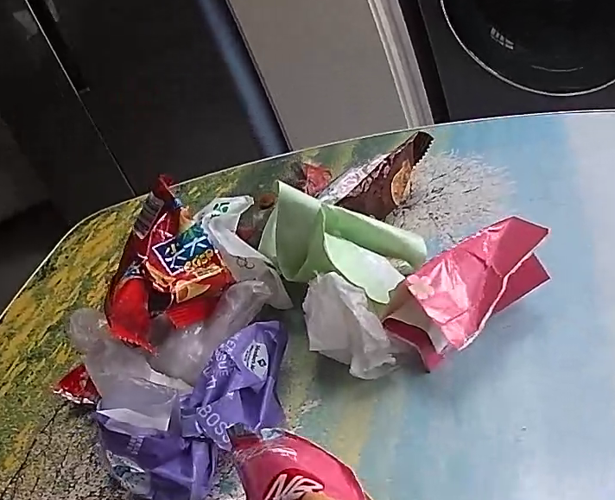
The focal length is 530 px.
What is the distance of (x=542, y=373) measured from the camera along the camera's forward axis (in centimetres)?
19.2

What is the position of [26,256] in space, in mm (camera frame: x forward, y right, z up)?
(2124, -1225, 40)

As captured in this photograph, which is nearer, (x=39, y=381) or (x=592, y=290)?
(x=592, y=290)

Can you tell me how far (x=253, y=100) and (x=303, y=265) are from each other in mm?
1157

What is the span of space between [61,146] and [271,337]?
1.69 meters

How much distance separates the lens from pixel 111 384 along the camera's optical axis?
0.621ft

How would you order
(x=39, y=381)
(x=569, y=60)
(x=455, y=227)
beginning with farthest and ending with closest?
1. (x=569, y=60)
2. (x=39, y=381)
3. (x=455, y=227)

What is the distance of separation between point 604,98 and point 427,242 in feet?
3.53

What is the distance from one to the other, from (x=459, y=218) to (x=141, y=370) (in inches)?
7.67

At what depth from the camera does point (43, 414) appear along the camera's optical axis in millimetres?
291

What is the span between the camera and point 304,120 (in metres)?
1.32

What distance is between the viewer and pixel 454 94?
1228 millimetres

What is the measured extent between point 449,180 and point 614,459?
0.738 feet

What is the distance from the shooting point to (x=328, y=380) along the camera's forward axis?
0.23 meters

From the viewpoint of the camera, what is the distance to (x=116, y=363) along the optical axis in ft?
0.68

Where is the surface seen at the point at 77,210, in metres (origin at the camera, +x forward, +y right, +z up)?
(1.834, -0.832, 0.185)

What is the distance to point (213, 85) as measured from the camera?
52.55 inches

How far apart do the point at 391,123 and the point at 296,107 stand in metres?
0.23

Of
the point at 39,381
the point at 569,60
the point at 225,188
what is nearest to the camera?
the point at 39,381

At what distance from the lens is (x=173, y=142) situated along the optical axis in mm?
1501

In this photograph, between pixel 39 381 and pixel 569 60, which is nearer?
pixel 39 381

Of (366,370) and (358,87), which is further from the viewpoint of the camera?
(358,87)

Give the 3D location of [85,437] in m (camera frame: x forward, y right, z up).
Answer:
(0.257, -0.121, -0.095)
